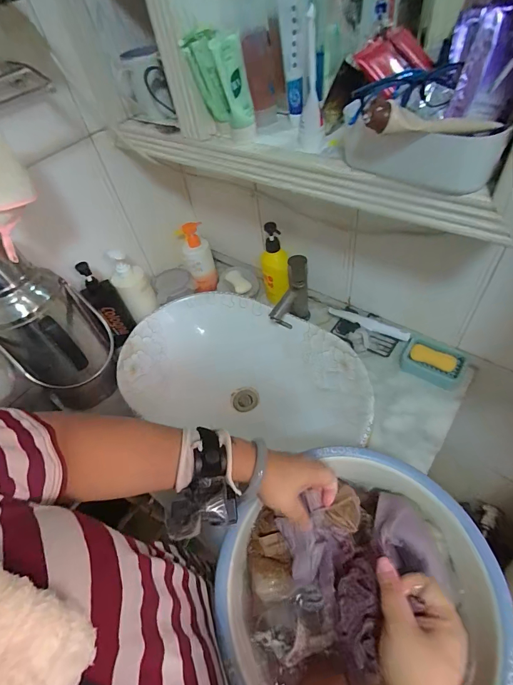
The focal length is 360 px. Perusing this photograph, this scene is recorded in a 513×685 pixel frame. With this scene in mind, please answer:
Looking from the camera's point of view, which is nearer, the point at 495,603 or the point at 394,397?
the point at 495,603

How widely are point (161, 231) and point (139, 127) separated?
21.1cm

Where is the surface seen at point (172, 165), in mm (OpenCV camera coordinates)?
(-174, -366, 726)

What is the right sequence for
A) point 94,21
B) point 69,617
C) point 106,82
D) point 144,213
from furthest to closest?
point 144,213 → point 106,82 → point 94,21 → point 69,617

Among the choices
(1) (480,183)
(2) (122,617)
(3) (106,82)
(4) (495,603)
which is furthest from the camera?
(3) (106,82)

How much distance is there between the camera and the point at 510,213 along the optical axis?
0.382 m

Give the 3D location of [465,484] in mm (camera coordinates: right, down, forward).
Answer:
(602, 409, 1035)

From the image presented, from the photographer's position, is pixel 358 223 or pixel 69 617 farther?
pixel 358 223

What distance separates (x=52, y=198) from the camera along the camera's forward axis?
673 mm

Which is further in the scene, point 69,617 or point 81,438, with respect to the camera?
point 81,438

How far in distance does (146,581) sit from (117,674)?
0.195 ft

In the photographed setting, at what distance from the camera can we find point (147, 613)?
0.930 ft

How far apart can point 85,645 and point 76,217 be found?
2.316 ft

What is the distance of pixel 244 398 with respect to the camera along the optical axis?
2.901 feet

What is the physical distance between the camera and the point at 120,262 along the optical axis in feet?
2.561

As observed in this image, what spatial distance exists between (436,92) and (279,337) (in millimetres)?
561

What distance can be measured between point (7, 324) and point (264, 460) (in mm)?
551

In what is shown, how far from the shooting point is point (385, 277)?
78.4cm

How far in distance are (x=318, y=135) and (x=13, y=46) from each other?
47.2cm

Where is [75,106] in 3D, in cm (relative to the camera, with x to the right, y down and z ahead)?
(-31.8, -41.4, 61.3)

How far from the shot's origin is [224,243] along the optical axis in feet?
3.166

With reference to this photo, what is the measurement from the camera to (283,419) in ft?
2.748

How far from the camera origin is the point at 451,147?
0.362 m
